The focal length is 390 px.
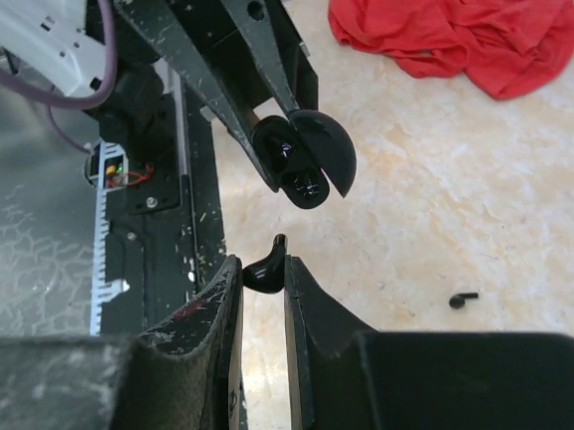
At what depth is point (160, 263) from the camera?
0.47 metres

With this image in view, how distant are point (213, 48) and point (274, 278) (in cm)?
14.3

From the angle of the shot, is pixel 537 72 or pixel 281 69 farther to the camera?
pixel 537 72

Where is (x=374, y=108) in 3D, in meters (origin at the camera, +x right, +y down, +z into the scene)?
(0.118, -0.145, 0.533)

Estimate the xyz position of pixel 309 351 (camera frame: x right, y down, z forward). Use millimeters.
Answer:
(4, 24, 68)

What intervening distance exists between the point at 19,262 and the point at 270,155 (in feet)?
1.53

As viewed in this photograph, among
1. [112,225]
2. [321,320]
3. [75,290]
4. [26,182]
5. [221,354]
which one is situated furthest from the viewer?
[26,182]

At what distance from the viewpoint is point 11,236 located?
1.685 ft

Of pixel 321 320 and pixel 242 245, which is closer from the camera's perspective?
pixel 321 320

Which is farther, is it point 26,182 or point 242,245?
point 26,182

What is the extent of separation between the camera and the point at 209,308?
93mm

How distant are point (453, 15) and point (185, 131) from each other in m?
0.41

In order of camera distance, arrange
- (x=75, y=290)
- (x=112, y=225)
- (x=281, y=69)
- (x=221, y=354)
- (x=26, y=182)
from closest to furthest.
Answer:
(x=221, y=354) → (x=281, y=69) → (x=75, y=290) → (x=112, y=225) → (x=26, y=182)

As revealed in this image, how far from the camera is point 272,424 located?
381mm

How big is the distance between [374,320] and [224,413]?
1.222ft

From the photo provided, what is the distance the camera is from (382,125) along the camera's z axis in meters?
0.52

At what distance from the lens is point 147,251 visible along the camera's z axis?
0.48 meters

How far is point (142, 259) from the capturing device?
1.553 ft

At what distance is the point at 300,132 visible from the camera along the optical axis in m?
0.17

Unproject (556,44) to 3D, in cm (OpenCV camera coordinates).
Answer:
(36.3, -23.0, 52.6)

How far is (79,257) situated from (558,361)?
0.54m

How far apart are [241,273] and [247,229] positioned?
0.36 metres

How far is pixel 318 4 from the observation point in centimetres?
64.5
